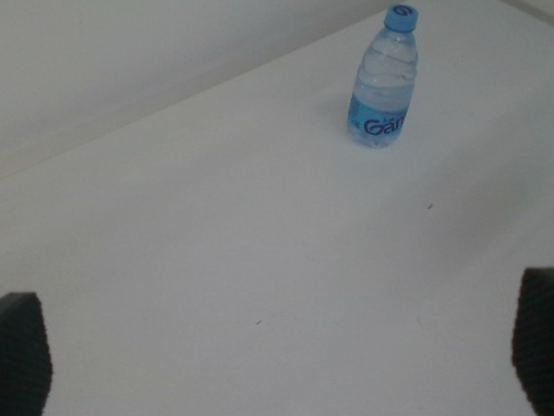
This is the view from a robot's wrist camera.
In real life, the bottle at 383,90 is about 15.3cm long.
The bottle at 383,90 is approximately 5.7cm in width.
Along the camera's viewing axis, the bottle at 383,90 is 62.9cm out.
